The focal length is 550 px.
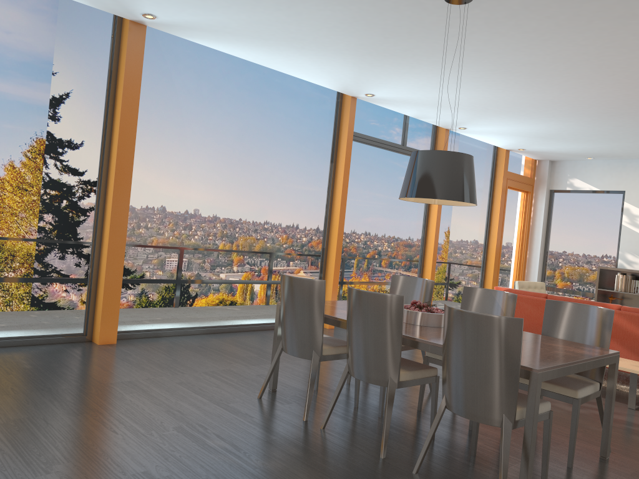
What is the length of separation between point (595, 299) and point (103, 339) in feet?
26.7

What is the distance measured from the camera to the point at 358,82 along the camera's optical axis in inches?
264

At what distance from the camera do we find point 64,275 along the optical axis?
527cm

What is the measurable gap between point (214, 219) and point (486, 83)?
345cm

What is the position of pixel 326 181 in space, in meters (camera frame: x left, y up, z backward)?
(-0.09, 0.72, -7.50)

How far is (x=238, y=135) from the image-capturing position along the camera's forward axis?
255 inches

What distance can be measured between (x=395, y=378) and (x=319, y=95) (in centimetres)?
478

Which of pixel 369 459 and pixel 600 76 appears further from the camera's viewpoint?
pixel 600 76

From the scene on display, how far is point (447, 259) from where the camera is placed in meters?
9.58

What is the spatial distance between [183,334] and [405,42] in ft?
12.6

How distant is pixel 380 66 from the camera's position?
19.7ft

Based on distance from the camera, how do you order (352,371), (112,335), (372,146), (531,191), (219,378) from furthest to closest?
(531,191) → (372,146) → (112,335) → (219,378) → (352,371)

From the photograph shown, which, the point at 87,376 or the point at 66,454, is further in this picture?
the point at 87,376

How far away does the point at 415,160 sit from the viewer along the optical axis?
3.95m

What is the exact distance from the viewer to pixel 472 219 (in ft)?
32.9

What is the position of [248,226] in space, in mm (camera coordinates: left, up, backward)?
(855, 104, -6679)

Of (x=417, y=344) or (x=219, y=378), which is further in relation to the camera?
(x=219, y=378)

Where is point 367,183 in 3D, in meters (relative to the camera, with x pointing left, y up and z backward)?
(-0.70, 0.75, -8.06)

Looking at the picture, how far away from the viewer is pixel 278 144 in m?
6.90

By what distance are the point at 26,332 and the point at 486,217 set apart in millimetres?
7946

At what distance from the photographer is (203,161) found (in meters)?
6.20

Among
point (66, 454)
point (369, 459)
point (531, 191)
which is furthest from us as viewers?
point (531, 191)

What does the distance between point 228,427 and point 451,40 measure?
3790 millimetres
